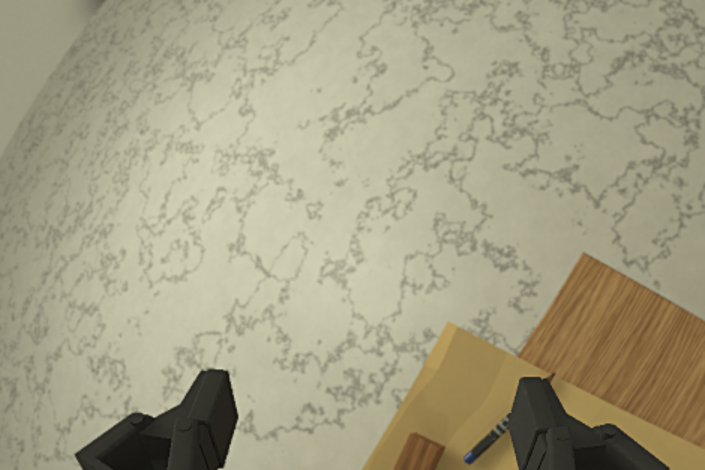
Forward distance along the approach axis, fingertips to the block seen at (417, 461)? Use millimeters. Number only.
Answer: 139
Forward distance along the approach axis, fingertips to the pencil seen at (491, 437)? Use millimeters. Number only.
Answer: 140
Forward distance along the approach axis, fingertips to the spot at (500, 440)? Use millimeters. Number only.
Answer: 142
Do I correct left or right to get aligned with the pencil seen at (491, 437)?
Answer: right
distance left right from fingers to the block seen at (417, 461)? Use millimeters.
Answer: right 32
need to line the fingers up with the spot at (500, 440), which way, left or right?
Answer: right
